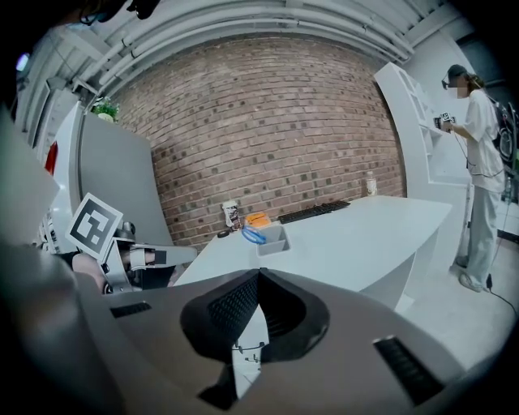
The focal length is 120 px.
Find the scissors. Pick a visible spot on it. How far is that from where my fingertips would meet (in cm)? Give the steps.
Where the fingertips would meet: at (252, 265), depth: about 10.7 cm
Scissors: at (251, 233), depth: about 34.6 cm
Forward = object depth - fingertip depth = 34.6 - 10.7 = 23.9 cm
Right of the fingertips: about -1.7 cm
Down from the fingertips: about 2.1 cm
Total distance = sqrt(forward^2 + right^2 + down^2) = sqrt(23.9^2 + (-1.7)^2 + 2.1^2) = 24.1 cm
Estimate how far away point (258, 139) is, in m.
0.706
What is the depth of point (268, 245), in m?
0.335
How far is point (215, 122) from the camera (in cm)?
67.6
